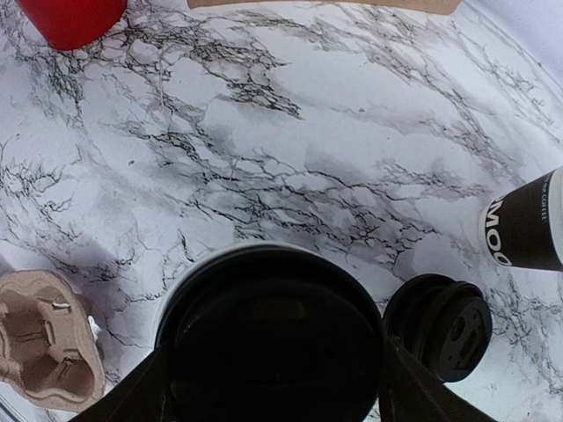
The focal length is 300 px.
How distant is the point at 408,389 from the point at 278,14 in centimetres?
31.8

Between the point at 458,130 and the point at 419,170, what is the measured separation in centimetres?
7.3

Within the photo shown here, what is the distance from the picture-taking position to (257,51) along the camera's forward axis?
254mm

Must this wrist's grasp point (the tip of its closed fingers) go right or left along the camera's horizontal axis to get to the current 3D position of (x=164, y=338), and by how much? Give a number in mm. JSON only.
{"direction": "left", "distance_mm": 39}

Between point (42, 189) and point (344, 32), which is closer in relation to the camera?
point (42, 189)

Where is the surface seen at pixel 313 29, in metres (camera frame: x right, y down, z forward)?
(0.039, -0.178, 0.264)

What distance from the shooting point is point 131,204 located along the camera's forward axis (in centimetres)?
22.1

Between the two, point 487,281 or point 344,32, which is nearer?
point 487,281

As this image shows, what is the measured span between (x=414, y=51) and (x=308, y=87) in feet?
0.449

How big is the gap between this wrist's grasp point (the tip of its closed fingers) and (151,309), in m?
0.150

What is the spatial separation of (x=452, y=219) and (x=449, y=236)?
0.016m

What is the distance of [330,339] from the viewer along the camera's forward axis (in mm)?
88

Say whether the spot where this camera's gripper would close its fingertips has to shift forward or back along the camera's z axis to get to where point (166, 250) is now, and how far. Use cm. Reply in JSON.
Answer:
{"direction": "forward", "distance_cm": 12.4}

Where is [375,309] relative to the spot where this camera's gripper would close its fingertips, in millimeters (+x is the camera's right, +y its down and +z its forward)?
(35, -16, 7)

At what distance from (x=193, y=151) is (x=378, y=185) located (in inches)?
5.97

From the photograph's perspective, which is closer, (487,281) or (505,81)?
(487,281)

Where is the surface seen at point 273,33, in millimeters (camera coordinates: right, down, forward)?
(-1, -168, 260)

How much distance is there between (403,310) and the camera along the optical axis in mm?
209

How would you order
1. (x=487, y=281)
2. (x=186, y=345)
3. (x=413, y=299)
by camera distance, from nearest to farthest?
1. (x=186, y=345)
2. (x=413, y=299)
3. (x=487, y=281)

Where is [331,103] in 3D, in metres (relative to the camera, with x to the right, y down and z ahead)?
(0.049, -0.091, 0.250)

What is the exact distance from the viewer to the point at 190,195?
0.742ft

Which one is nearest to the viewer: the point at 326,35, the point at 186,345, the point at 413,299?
the point at 186,345

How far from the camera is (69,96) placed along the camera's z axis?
23.4 centimetres

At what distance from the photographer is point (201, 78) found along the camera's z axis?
24.5cm

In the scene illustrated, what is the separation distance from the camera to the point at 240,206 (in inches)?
8.96

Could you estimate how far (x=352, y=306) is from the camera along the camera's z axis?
0.090 meters

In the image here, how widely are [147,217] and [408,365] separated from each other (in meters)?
0.204
